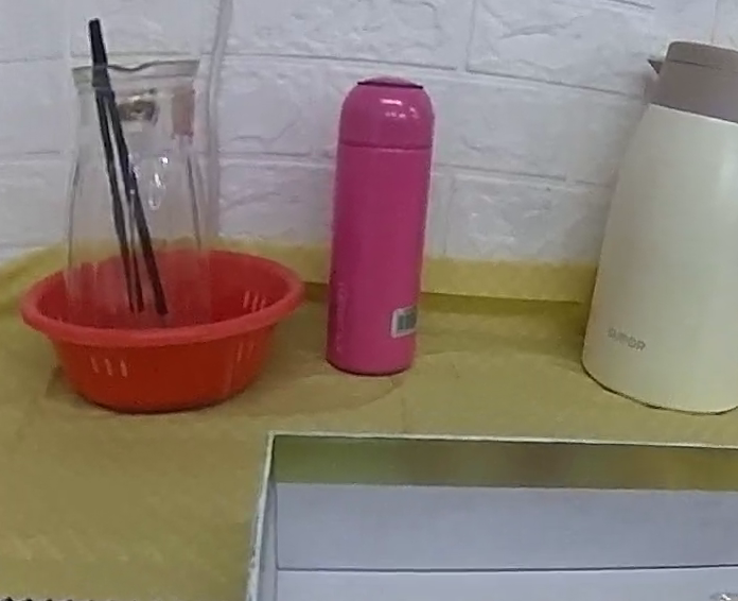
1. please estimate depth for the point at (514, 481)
32.0 centimeters
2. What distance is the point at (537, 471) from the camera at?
31.9 centimeters
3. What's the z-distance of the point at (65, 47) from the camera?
55.5 centimeters
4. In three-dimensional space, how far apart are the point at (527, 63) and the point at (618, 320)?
20.6 centimeters
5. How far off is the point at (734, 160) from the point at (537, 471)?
29.2 centimeters
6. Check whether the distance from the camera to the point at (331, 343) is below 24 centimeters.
Nope
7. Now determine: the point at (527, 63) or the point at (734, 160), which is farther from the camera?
The point at (527, 63)
